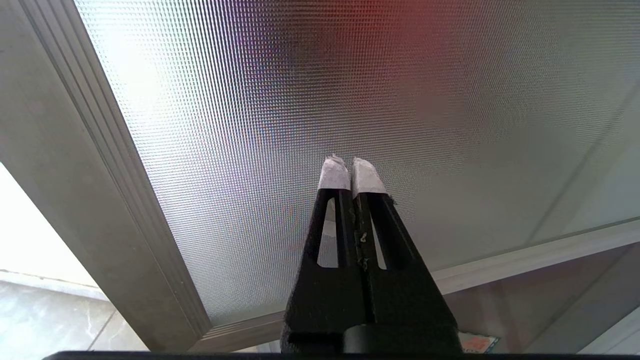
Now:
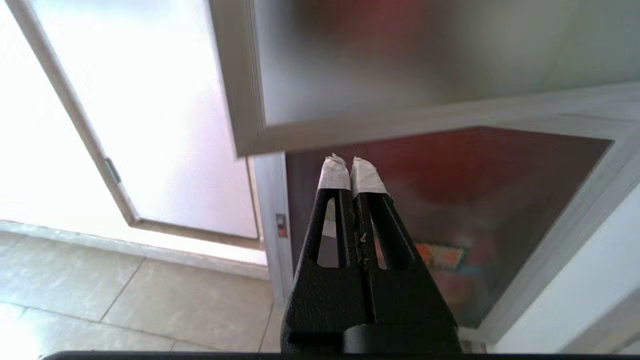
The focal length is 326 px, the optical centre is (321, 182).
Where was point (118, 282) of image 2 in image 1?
[86, 336]
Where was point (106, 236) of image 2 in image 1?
[73, 281]
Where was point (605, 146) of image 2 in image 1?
out of view
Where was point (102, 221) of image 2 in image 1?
[67, 267]
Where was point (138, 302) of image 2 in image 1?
out of view
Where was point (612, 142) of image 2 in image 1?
out of view
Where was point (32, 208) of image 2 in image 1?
out of view
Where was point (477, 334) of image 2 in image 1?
out of view
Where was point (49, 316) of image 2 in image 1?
out of view
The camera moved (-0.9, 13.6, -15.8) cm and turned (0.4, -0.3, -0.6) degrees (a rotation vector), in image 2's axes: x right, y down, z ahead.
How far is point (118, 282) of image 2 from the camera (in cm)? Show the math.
Match in image 1: (86, 336)
Lens distortion: small
Corrected for the turn = (86, 336) rotated by (-0.4, 0.3, 0.6) degrees = (86, 336)
Parallax in y = 336 - 282 = 54 px
Pixels from centre = 336 - 182 = 154 px
Depth = (focal length * move down - pixels from centre * move ahead) / parallax = (326 * 13.6 - 154 * (-15.8)) / 54 = (4433.6 - (-2433.2)) / 54 = 6866.8 / 54 = 127.2 cm
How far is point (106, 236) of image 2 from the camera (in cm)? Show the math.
Match in image 1: (73, 281)
Lens distortion: small
Corrected for the turn = (73, 281) rotated by (-0.4, 0.3, 0.6) degrees = (74, 281)
Parallax in y = 281 - 236 = 45 px
Pixels from centre = 281 - 182 = 99 px
Depth = (focal length * move down - pixels from centre * move ahead) / parallax = (326 * 13.6 - 99 * (-15.8)) / 45 = (4433.6 - (-1564.2)) / 45 = 5997.8 / 45 = 133.3 cm
